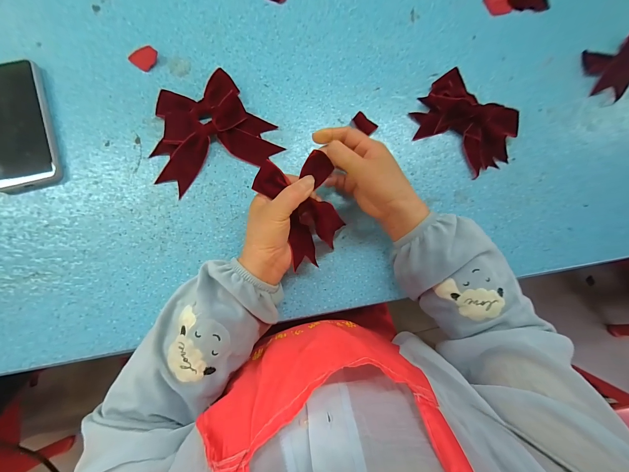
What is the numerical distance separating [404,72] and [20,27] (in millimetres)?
527

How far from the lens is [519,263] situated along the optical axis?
1.235 ft

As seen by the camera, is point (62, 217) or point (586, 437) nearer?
point (586, 437)

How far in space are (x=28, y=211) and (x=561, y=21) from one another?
2.677 feet

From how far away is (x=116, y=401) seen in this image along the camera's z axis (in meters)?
0.26

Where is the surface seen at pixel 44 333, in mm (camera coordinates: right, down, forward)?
(-324, 117, 325)

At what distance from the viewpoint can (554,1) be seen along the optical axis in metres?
0.43

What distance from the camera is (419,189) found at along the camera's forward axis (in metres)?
0.38

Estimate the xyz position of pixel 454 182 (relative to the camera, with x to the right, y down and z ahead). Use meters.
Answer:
(0.201, -0.077, 0.386)

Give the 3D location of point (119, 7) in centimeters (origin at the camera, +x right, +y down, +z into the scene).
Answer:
(-27.1, -31.8, 37.7)

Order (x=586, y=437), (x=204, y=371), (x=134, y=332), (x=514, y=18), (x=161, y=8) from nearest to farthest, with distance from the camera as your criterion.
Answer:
(x=586, y=437) < (x=204, y=371) < (x=134, y=332) < (x=161, y=8) < (x=514, y=18)

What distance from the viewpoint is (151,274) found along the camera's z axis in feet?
1.13

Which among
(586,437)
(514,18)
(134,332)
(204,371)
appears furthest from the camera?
(514,18)

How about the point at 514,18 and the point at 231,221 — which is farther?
the point at 514,18

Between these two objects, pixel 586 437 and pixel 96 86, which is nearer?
pixel 586 437

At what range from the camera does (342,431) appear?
0.665 ft

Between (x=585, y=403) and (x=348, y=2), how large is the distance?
0.55 meters

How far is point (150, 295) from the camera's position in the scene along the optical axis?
34.2cm

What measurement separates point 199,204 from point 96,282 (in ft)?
0.51

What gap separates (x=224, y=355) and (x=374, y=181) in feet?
0.78

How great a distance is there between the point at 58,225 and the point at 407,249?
43.1 cm

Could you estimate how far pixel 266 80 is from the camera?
1.263ft

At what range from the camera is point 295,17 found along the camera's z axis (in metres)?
0.40
